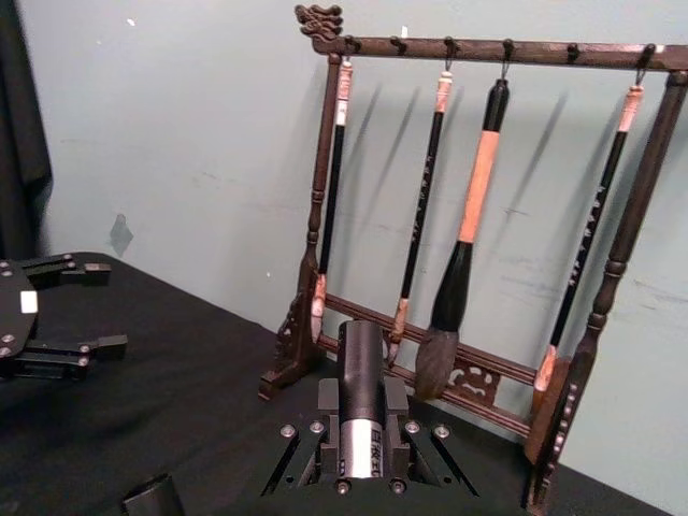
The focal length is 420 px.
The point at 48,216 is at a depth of 859 millimeters.
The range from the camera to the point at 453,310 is 328 millimeters.
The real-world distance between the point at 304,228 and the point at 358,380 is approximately 359 millimeters.
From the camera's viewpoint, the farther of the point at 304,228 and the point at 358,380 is the point at 304,228.
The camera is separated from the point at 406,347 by 433 millimeters.
